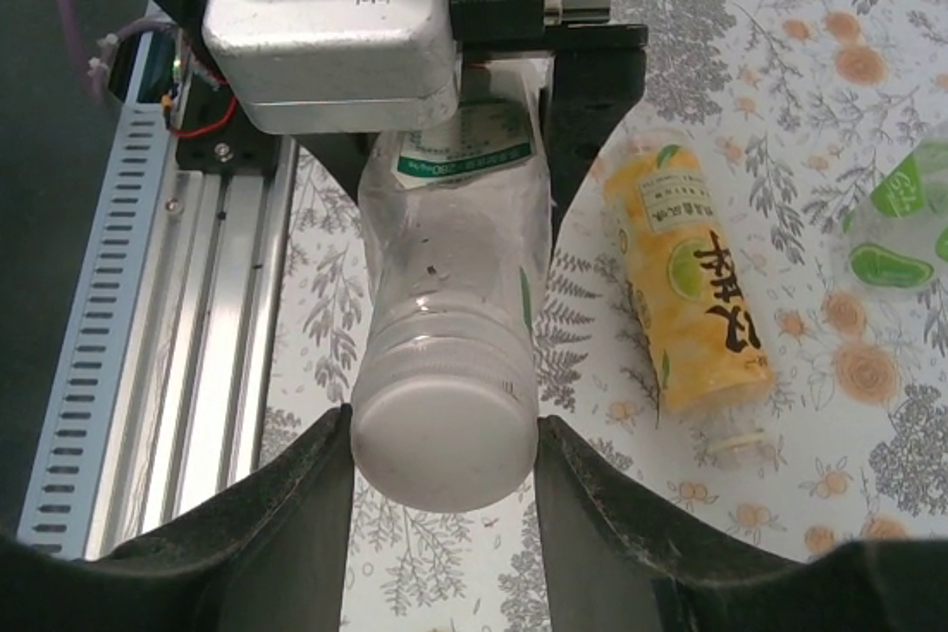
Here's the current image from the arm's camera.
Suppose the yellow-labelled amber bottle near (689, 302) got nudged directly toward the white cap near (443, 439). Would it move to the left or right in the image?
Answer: Left
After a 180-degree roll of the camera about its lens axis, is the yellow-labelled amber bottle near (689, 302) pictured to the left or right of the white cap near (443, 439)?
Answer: Left
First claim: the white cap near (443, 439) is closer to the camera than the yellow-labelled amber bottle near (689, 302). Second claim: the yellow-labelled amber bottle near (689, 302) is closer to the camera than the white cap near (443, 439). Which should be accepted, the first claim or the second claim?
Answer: The first claim
